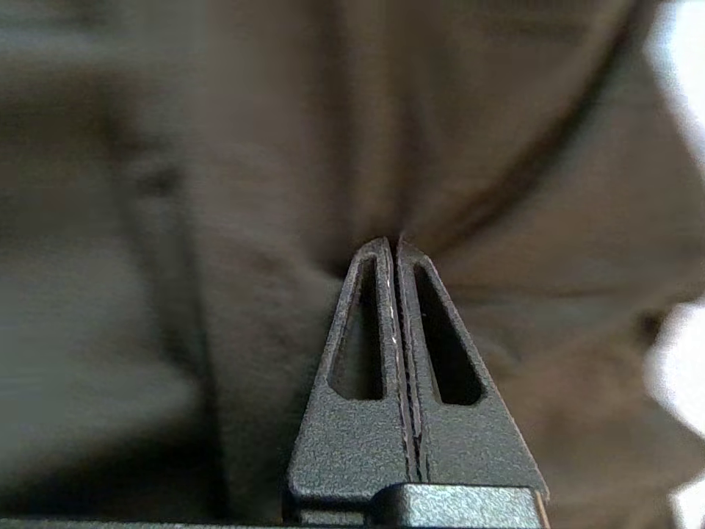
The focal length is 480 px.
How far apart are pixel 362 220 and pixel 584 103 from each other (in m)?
0.09

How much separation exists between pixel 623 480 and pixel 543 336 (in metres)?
0.08

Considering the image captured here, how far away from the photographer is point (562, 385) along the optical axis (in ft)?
0.57

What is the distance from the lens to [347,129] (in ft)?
0.41

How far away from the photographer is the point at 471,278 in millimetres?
148

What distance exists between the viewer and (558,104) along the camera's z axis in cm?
15.2

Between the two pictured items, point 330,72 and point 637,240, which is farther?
point 637,240

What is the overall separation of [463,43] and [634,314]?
0.12 m

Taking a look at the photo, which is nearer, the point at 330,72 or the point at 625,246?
the point at 330,72

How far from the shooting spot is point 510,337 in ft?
0.52

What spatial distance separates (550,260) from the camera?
159 mm

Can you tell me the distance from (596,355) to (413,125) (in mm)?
115

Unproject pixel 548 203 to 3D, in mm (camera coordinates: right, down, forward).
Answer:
(63, -20, 154)

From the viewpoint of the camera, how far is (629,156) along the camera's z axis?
169 millimetres

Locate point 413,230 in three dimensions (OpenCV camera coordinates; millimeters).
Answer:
(17, -10, 136)

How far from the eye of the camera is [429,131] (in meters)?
0.14

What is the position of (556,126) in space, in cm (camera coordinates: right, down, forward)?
(6.5, -4.4, 15.3)

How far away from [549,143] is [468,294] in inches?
2.19

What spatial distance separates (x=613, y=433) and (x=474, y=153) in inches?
5.16

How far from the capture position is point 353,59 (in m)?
0.12

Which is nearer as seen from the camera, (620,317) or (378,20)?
(378,20)
